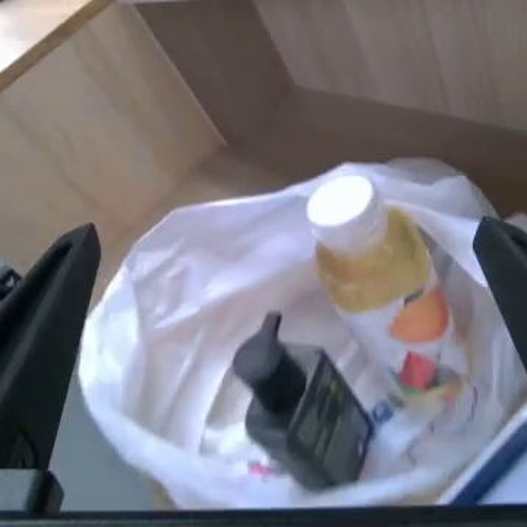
Question: quick one: x, y, z of the bottle from the camera in inches? axes x right, y down, z forward.
Answer: [1.5, 3.8, 11.3]

